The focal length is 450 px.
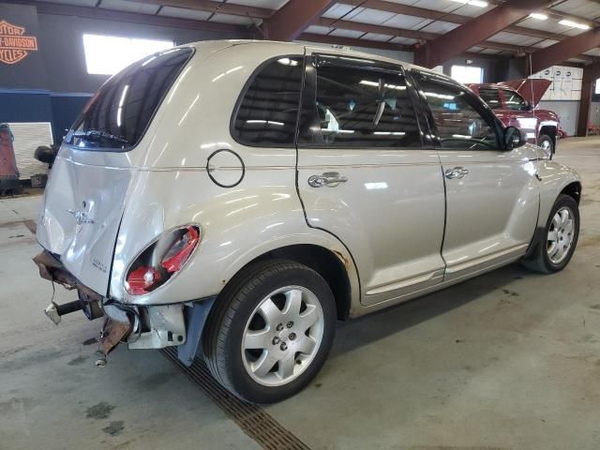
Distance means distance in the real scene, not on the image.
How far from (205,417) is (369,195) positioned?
132 cm

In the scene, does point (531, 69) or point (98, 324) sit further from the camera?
point (531, 69)

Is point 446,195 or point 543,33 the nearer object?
point 446,195

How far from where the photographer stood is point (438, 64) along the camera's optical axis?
58.6ft

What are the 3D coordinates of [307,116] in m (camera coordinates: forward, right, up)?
(2.17, 0.03, 0.52)

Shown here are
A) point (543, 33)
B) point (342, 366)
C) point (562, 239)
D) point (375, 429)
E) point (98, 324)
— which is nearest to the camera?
point (375, 429)

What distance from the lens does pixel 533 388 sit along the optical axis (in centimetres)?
222

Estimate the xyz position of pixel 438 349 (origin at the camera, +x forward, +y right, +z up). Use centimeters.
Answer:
(263, 80, -72)

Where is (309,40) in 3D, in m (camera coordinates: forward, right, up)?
(15.70, 0.34, 6.39)

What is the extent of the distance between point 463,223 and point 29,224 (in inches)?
232

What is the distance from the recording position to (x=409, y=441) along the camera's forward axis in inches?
74.0

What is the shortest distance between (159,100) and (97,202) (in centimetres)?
52

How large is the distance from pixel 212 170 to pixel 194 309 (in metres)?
0.59

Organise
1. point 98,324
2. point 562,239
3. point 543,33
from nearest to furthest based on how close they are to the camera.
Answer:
point 98,324, point 562,239, point 543,33

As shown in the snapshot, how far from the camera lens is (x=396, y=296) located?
8.29ft

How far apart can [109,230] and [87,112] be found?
107 cm

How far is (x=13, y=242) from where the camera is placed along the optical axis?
5.31 meters

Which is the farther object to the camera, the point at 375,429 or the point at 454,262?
the point at 454,262

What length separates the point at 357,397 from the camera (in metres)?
2.18

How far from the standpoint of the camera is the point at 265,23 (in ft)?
41.8

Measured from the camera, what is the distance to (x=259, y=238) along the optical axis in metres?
1.89

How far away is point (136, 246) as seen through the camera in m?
1.76

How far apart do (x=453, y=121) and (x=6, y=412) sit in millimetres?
2921
